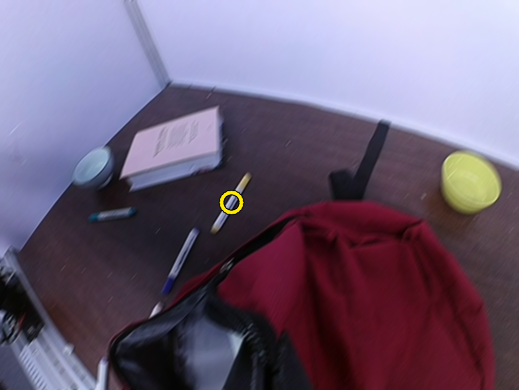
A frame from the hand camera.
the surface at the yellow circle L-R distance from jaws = 5.9 centimetres left
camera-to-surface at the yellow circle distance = 47.6 centimetres
